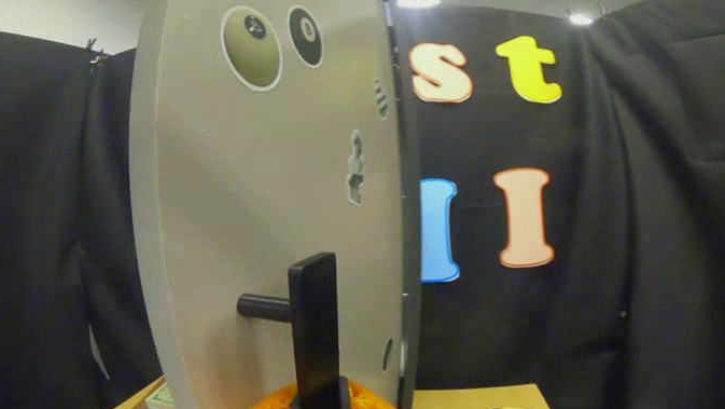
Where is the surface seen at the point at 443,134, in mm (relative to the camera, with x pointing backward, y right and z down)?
(-955, 232, -229)

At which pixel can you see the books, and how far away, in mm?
[161,406], 575 mm

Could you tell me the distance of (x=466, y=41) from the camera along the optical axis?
3.169 feet

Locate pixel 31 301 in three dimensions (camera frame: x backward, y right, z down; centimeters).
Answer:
(-64.6, -99.8, 30.0)

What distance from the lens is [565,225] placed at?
909mm

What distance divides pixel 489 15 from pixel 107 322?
1.785m

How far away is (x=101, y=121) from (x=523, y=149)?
1388mm

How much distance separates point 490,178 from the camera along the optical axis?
0.944 m

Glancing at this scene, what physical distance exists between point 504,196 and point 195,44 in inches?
37.70

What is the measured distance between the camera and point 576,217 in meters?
0.894

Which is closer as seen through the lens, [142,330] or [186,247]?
[186,247]

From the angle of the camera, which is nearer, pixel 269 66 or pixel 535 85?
pixel 269 66

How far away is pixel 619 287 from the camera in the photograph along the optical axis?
0.791 metres

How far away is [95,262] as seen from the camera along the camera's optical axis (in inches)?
35.45

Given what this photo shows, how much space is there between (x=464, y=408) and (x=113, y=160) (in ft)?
4.516

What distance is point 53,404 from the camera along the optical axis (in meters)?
0.591

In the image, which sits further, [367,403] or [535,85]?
[535,85]

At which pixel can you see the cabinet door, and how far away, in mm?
(267, 201), 142 mm

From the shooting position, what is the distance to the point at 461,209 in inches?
37.06
